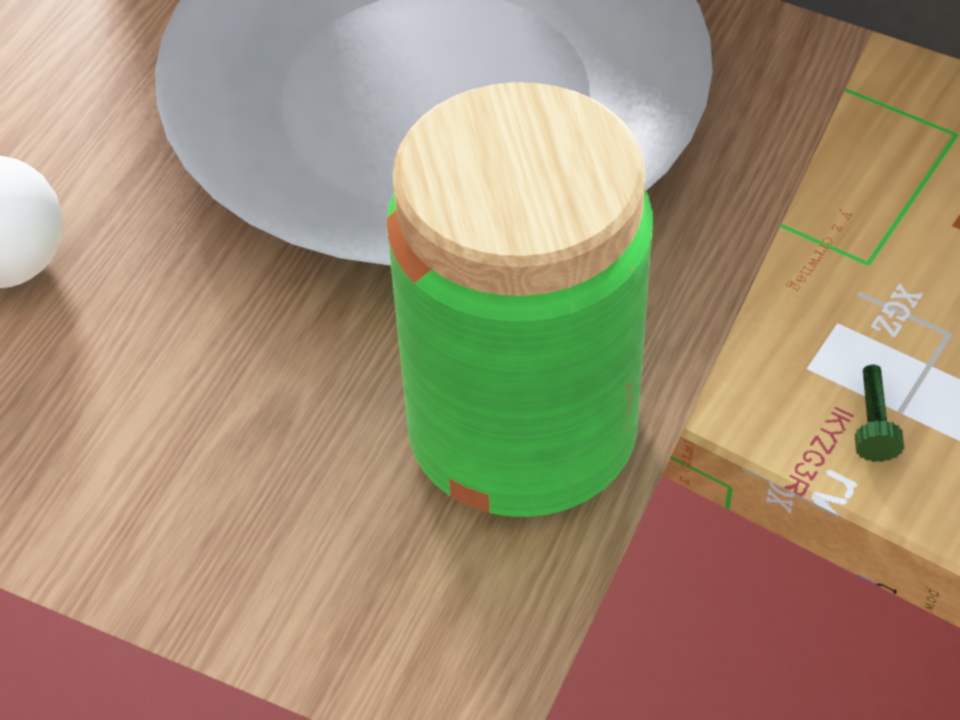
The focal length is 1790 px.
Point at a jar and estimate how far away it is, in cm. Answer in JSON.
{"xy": [520, 295], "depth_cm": 45.0}
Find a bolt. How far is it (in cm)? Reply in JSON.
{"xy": [877, 429], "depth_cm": 53.0}
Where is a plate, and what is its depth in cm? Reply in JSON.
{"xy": [370, 69], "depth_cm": 64.4}
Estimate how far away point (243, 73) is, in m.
0.64
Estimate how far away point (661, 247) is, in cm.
59.4
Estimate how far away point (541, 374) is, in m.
0.47
